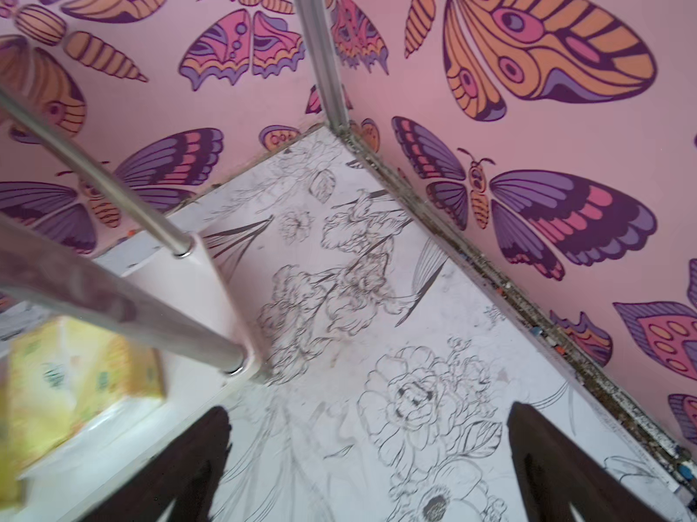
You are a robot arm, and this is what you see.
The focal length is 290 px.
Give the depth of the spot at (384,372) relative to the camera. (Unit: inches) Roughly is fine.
13 inches

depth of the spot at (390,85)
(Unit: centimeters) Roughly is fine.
38 centimeters

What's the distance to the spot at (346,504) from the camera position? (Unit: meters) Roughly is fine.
0.27 meters

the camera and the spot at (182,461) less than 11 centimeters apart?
yes

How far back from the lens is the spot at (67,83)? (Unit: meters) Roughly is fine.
0.38 meters

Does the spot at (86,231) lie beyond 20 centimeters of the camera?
yes

